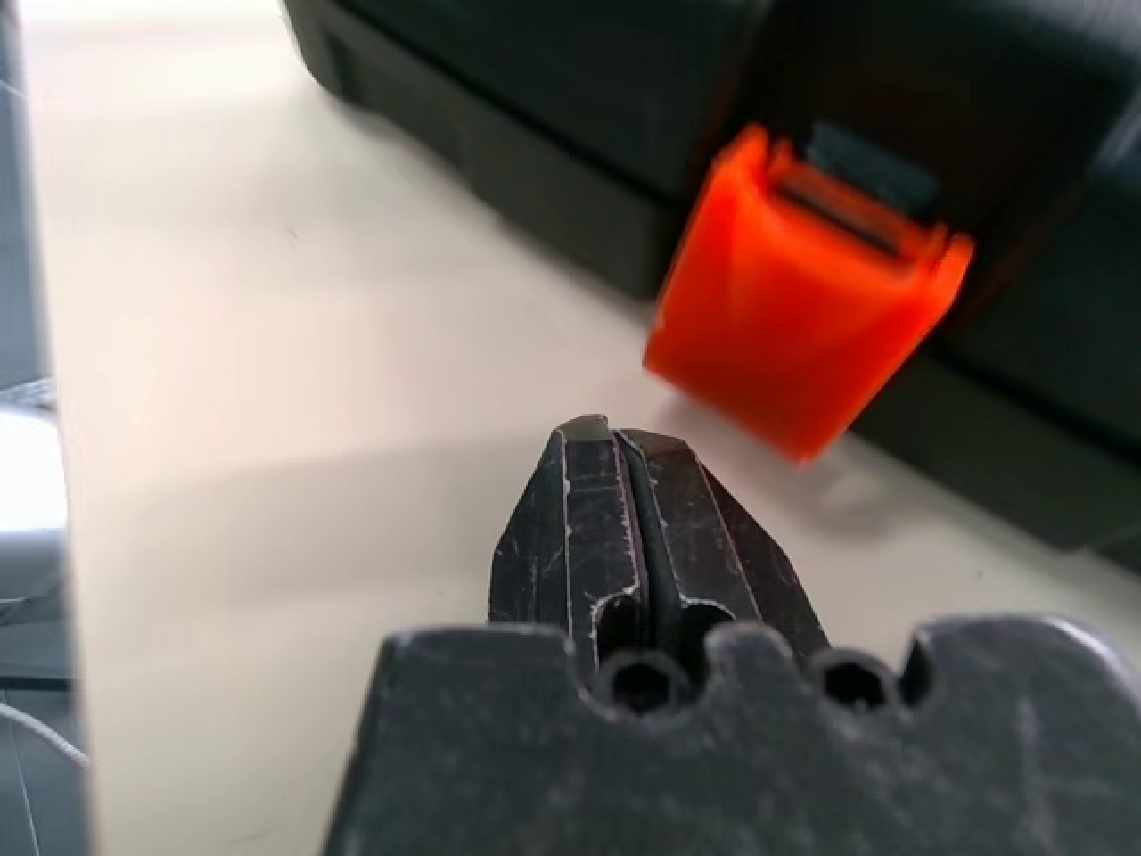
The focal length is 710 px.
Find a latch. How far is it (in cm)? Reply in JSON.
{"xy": [803, 296], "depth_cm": 7.9}
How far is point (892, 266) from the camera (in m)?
0.076
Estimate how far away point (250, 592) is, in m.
0.092
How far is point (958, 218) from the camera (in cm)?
8.2
